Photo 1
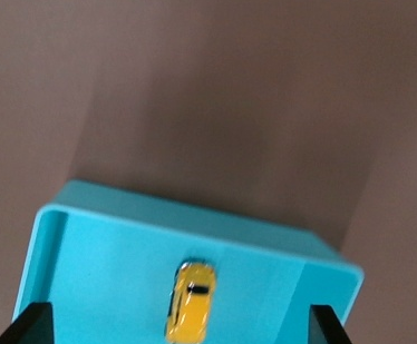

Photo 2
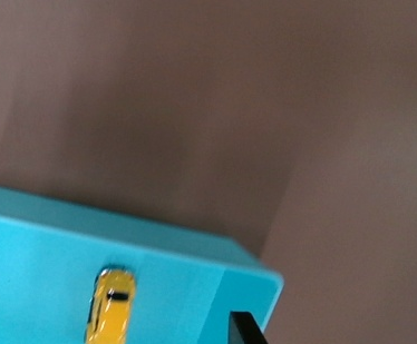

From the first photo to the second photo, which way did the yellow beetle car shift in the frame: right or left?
left
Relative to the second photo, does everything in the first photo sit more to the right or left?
right
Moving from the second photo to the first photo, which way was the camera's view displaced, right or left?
left
